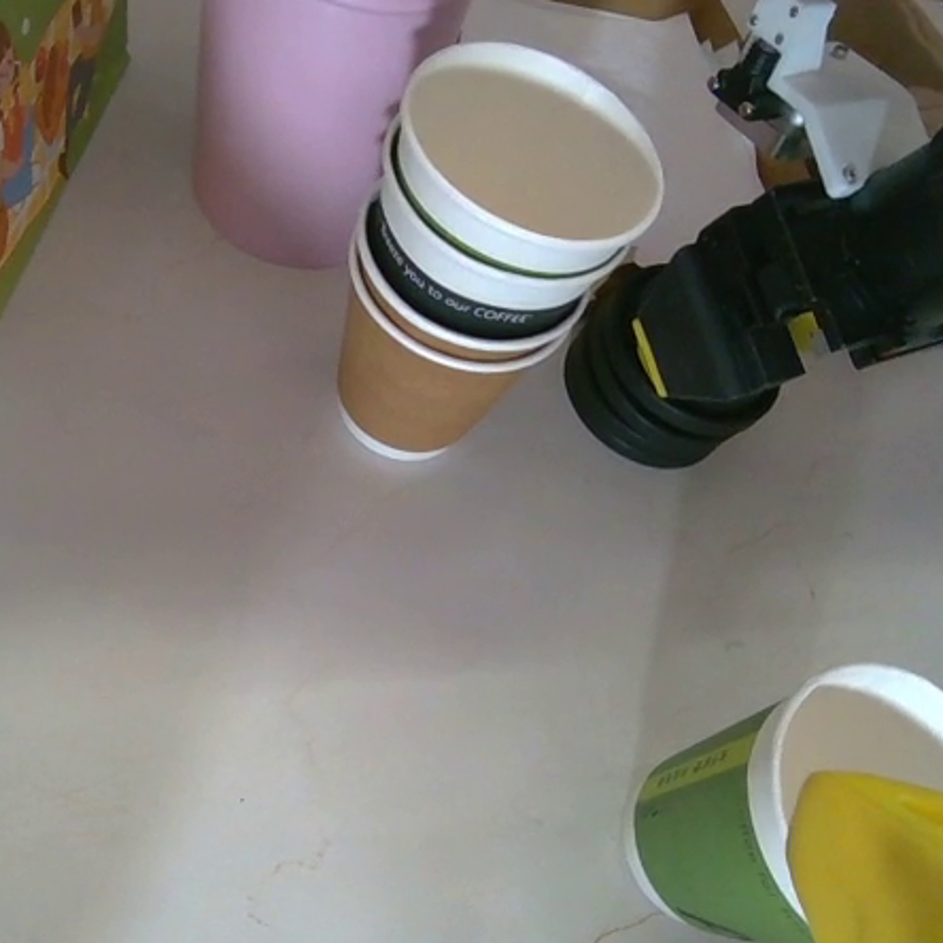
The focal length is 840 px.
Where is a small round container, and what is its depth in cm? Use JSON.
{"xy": [570, 249], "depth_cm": 24.6}
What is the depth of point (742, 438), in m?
0.428
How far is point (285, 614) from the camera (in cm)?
33.3
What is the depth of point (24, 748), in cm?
29.1
